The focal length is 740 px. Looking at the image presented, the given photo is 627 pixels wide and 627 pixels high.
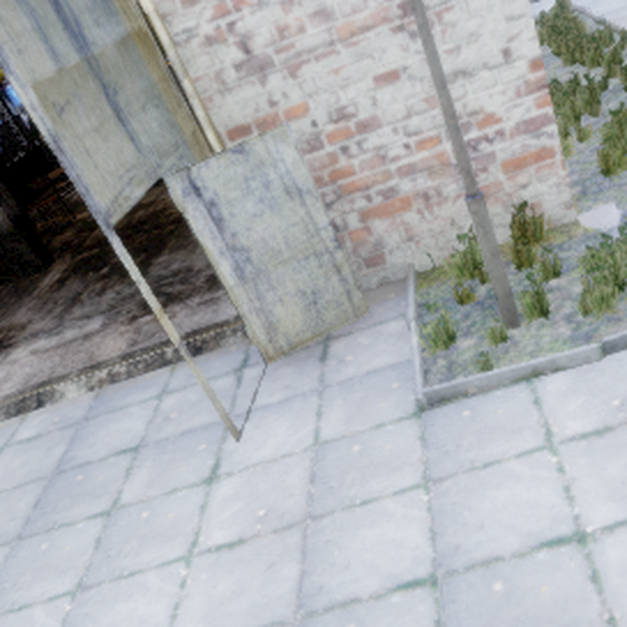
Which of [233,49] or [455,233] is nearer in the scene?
[233,49]

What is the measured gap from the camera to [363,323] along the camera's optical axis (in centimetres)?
843

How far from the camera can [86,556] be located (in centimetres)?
659

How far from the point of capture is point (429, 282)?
28.5 ft

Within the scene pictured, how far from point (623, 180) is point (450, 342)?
3645mm

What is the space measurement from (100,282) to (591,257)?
8.77 m

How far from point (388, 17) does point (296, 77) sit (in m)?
1.09

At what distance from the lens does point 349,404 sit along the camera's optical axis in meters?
7.01

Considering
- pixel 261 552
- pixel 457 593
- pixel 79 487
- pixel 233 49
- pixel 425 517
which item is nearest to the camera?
pixel 457 593

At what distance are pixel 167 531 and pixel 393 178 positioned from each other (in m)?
4.53

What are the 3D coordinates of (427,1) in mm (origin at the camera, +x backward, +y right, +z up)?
(-7868, 1198, 2972)

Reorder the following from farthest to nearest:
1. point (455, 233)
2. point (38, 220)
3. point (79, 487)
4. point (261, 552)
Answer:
point (38, 220) > point (455, 233) > point (79, 487) > point (261, 552)

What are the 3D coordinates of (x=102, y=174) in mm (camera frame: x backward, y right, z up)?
(-6472, -1533, 985)

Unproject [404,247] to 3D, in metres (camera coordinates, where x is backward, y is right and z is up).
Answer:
(-8.94, 1.11, 0.72)

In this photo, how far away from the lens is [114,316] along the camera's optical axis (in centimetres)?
1167

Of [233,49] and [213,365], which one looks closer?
[233,49]

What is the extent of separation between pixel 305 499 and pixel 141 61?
438 centimetres

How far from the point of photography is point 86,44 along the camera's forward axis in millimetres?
6963

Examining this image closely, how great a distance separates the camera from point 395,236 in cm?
889

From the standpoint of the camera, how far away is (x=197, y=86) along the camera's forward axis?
8.44m

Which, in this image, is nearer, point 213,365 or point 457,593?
point 457,593

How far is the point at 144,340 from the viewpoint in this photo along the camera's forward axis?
1037cm

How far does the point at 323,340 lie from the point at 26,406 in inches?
161
